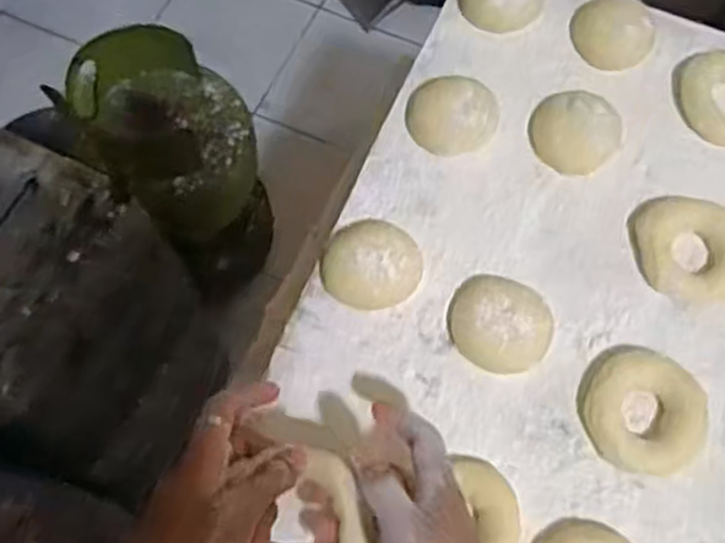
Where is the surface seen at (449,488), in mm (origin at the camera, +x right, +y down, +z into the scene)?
(44, 107, 396)

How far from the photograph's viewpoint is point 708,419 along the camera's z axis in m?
0.492

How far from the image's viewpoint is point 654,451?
485 millimetres

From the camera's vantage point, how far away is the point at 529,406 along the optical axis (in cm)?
50.6

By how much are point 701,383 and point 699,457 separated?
48mm

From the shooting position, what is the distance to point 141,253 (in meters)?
0.951

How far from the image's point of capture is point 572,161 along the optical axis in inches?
21.85

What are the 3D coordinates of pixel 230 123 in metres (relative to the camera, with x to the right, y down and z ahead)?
(-0.175, -0.198, 1.066)

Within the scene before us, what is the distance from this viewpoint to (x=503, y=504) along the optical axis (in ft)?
1.524

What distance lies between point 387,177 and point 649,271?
0.192 m

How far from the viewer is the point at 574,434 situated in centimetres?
49.7

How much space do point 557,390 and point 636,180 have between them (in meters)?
0.164

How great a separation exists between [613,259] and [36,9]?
1.607 meters

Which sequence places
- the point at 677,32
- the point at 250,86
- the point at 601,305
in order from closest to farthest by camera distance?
1. the point at 601,305
2. the point at 677,32
3. the point at 250,86

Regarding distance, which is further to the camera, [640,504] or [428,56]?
[428,56]

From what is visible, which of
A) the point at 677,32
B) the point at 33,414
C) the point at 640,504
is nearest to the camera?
the point at 640,504

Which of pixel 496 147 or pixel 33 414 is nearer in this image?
pixel 496 147

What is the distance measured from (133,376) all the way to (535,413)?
0.642m

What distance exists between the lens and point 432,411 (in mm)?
505

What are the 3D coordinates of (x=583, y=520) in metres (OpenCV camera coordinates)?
(0.133, 0.149, 0.477)

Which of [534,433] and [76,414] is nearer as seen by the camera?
[534,433]

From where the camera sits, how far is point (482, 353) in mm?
502

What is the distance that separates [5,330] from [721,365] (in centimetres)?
67.2
